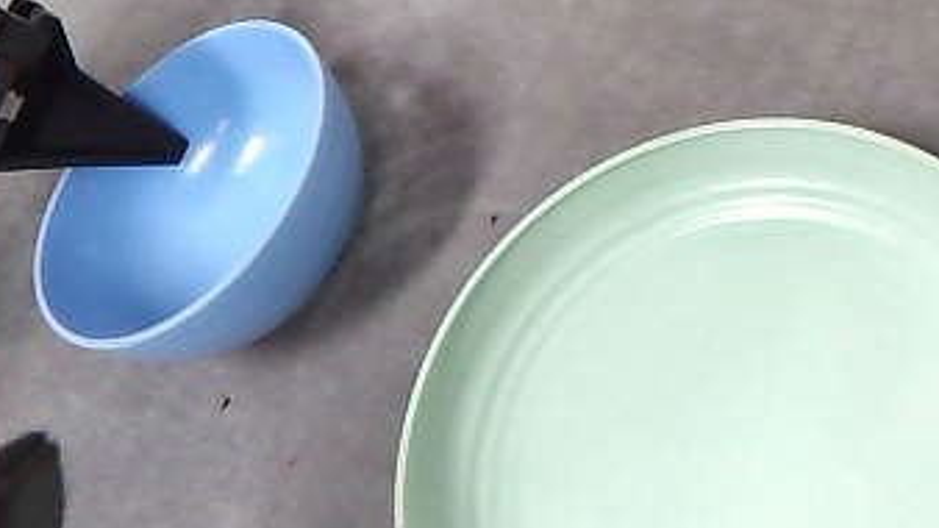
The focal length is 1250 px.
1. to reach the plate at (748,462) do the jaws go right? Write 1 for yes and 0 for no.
1
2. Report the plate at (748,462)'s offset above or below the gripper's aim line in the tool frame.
down by 135 millimetres
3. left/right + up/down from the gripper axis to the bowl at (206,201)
left by 125 millimetres; down by 121 millimetres
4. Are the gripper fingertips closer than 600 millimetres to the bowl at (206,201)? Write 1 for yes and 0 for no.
1
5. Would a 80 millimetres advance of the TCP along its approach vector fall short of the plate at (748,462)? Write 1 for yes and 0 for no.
1
